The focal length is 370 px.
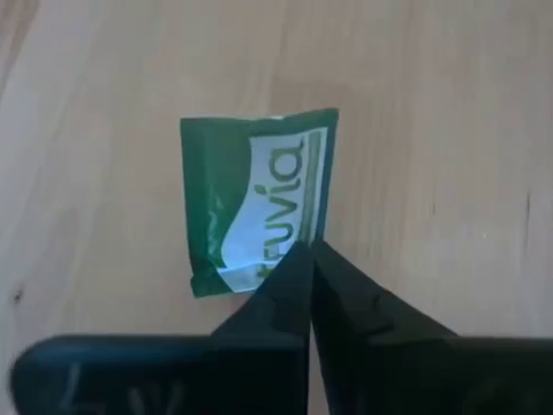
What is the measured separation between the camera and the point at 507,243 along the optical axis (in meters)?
0.11

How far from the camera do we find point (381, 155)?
11.5 centimetres

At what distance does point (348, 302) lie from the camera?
71 millimetres

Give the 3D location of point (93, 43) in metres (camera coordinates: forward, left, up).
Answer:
(0.128, 0.064, 0.058)

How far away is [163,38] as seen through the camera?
0.420 ft

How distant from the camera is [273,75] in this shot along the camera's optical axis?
4.85 inches

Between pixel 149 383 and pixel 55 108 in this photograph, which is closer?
pixel 149 383

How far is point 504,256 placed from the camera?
0.11m

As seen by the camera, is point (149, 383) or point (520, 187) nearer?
point (149, 383)

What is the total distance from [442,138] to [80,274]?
11.7 centimetres

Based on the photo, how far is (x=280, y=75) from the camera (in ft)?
0.40

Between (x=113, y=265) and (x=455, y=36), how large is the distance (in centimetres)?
13.2

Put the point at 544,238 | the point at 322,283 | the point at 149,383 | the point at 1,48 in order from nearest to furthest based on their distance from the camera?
the point at 149,383 → the point at 322,283 → the point at 544,238 → the point at 1,48

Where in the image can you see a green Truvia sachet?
[255, 197]

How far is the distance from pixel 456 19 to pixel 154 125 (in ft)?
0.35

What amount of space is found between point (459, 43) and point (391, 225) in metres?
0.07

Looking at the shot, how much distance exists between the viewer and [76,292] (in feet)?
0.35

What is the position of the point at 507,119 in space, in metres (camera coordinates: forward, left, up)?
(0.117, -0.072, 0.028)
